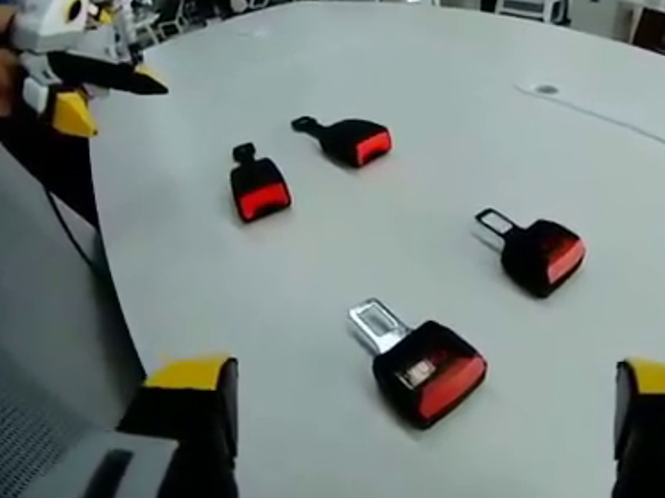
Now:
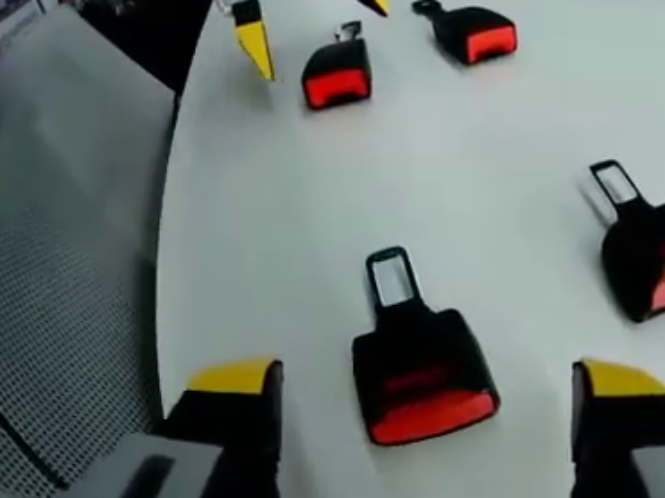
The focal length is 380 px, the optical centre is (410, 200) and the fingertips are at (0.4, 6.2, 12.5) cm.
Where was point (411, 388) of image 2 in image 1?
[428, 373]
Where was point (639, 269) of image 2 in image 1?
[531, 263]
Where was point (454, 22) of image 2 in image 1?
[337, 134]
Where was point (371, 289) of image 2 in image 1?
[359, 331]
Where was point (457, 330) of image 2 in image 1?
[441, 330]
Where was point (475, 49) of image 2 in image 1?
[362, 153]
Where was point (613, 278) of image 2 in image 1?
[514, 275]
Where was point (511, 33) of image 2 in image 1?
[386, 136]
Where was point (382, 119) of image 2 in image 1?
[304, 219]
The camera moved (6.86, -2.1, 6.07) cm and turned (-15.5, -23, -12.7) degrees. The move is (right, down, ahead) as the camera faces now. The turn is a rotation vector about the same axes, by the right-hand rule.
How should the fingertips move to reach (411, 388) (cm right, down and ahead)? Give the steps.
In image 1: (428, 373)
Lens distortion: noticeable, but triangulation still works here
Corrected for the turn = (428, 373) rotated by (15.5, 23, 12.7) degrees = (554, 285)
Disparity in x = 554 − 411 = 143 px
Pixels from centre = 554 − 410 = 144 px
Depth = (focal length × move right − pixels from centre × move ahead) ÷ disparity = (380 × 6.86 − 144 × 6.07) ÷ 143 = (2606.8 − 874.08) ÷ 143 = 1732.72 ÷ 143 = 12.1 cm
Right of the camera ≈ 0.0 cm
Down from the camera ≈ 6.5 cm
Offset = (right, down, depth) − fingertips = (0.0, 6.5, 12.1) − (0.4, 6.2, 12.5) = (-0.4, 0.3, -0.4) cm
Is that point where the fingertips would close? yes
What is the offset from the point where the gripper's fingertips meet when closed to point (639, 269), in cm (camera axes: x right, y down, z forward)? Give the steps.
In image 1: (531, 263)
Lens distortion: too large to triangulate
Depth by eye ≈ 13.8 cm
Right of the camera ≈ 9.6 cm
Down from the camera ≈ 2.9 cm
Offset = (right, down, depth) − fingertips = (9.6, 2.9, 13.8) − (0.4, 6.2, 12.5) = (9.2, -3.3, 1.3) cm
Is that point where the fingertips would close? no
